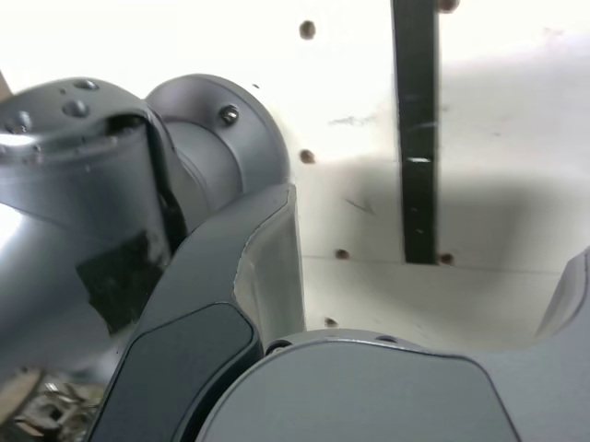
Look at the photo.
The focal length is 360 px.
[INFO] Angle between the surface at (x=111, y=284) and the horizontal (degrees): 65°
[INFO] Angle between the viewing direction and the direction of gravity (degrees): 36°
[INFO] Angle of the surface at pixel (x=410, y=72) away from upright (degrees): 90°
